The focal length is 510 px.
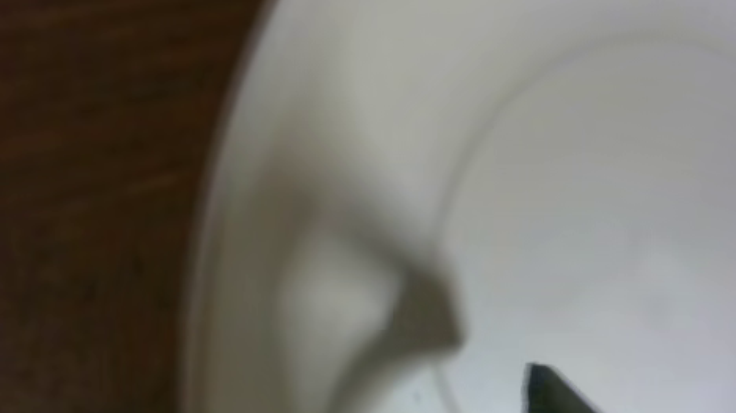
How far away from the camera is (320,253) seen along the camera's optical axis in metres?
0.090

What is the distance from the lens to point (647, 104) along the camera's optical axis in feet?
0.334

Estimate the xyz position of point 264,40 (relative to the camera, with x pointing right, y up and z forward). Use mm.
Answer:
(-18, 29, 90)

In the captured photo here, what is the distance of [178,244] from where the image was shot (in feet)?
0.323

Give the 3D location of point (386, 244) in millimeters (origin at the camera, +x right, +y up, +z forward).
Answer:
(3, -7, 93)

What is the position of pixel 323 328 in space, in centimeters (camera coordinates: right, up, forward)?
(-0.8, -2.2, 9.2)

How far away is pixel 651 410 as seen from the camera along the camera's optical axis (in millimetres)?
114

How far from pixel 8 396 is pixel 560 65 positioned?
119 mm

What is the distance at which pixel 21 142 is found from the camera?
92mm

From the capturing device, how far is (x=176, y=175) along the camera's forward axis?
0.320 feet

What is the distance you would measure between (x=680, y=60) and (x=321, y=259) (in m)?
0.083

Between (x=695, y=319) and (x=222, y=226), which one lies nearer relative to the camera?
(x=222, y=226)

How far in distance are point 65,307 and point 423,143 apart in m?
0.072

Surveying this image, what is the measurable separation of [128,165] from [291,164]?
0.032 m

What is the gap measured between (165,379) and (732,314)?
126 mm

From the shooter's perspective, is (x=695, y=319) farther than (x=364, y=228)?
Yes

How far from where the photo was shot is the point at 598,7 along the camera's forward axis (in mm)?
95

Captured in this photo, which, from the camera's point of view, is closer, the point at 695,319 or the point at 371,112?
the point at 371,112

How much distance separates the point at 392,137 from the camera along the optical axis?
91 millimetres

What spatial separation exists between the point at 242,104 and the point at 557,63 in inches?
2.33

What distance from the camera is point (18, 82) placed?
0.091m
